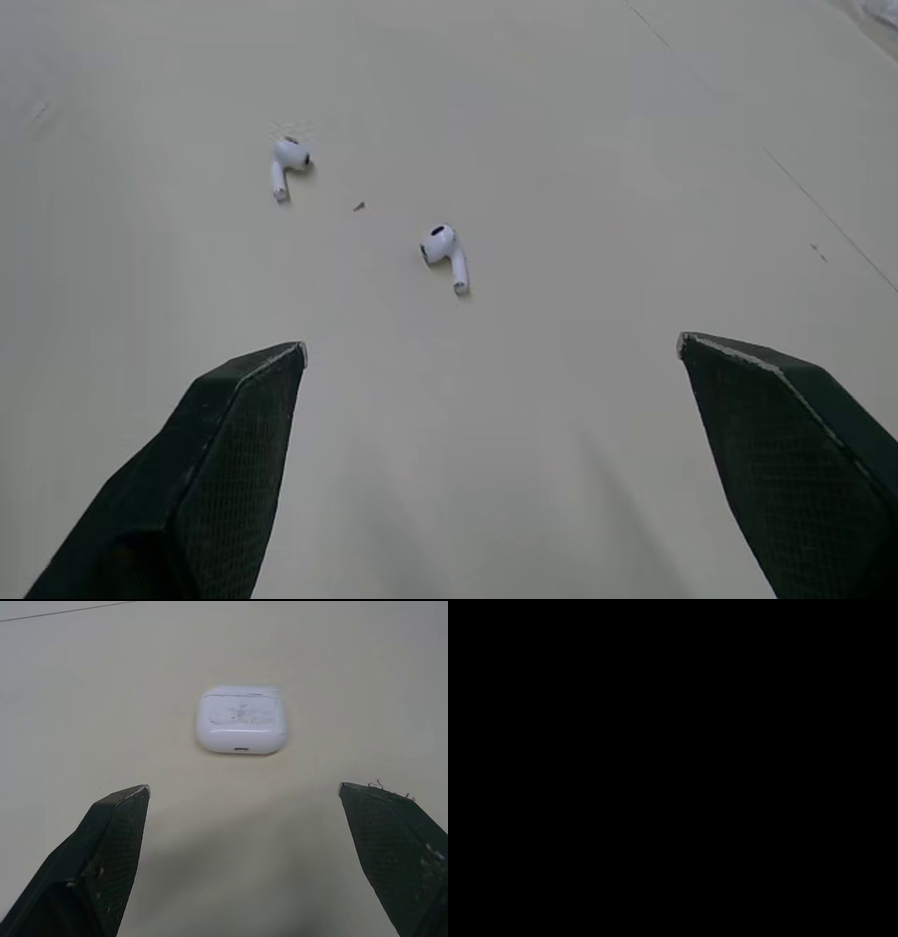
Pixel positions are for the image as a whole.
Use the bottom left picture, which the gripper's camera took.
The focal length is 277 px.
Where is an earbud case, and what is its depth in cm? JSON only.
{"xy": [240, 728], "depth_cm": 14.1}
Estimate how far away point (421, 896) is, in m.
0.061
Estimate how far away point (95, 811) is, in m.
0.071
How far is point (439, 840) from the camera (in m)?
0.061
